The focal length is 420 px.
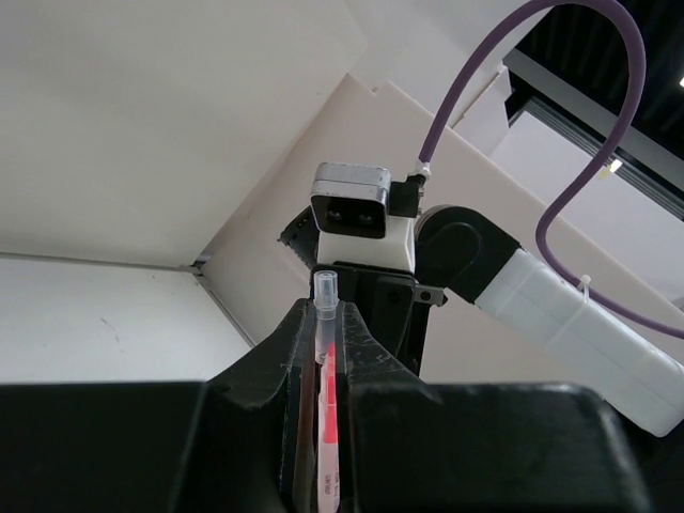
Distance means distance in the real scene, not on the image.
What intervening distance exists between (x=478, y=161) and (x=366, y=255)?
21.60 inches

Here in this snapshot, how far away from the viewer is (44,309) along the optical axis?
511 mm

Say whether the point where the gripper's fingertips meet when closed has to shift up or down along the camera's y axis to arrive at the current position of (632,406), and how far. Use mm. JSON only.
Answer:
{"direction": "down", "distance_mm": 92}

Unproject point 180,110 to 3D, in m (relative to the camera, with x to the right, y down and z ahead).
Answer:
(-0.232, -0.214, 0.585)

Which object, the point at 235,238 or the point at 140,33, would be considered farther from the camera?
the point at 235,238

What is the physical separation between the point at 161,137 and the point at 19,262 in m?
0.25

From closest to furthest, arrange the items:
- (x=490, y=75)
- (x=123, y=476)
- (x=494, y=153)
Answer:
1. (x=123, y=476)
2. (x=490, y=75)
3. (x=494, y=153)

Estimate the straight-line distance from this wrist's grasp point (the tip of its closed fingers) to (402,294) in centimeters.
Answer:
8.4

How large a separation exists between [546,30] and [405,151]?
3.21 meters

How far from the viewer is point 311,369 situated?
10.6 centimetres

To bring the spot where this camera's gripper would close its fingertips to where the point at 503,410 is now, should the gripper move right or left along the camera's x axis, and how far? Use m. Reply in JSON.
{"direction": "right", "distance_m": 0.019}

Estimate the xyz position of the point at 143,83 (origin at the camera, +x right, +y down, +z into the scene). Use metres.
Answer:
(-0.253, -0.224, 0.520)

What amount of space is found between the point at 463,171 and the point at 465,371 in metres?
0.35

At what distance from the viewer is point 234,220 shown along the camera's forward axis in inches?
36.21

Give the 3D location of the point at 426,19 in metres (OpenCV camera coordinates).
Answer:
(0.172, -0.511, 0.873)

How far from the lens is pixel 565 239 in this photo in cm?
65.8

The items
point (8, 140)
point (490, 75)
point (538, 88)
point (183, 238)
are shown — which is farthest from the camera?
point (538, 88)

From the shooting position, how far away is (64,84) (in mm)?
458

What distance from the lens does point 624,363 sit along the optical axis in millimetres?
308

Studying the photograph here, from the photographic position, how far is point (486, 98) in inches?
59.24

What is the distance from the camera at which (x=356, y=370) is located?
84 millimetres

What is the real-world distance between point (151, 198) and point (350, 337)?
0.65 metres

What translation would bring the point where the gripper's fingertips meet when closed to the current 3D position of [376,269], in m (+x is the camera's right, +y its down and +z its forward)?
(0.024, -0.012, 0.093)

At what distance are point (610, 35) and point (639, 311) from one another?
3129mm

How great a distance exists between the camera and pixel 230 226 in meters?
0.93

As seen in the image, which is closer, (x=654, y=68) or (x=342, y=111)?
(x=342, y=111)

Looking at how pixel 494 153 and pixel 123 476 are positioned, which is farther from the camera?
pixel 494 153
